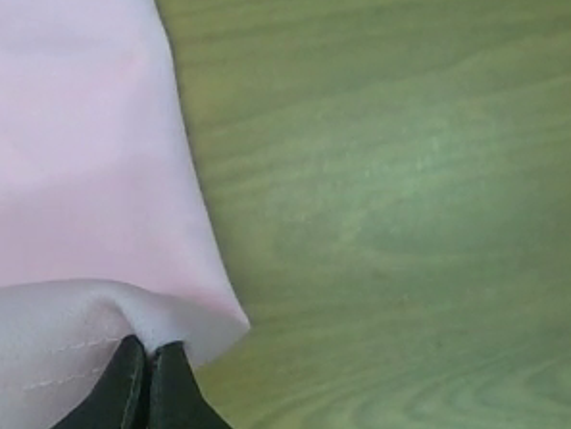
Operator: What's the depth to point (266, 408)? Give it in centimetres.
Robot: 28.7 cm
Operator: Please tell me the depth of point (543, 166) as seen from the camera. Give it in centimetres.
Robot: 30.5 cm
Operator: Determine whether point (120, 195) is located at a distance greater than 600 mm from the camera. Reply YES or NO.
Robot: NO
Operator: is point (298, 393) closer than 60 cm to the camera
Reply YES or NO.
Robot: YES
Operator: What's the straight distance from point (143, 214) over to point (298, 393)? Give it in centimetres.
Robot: 9.0 cm
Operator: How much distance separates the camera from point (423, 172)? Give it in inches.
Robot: 11.8 in
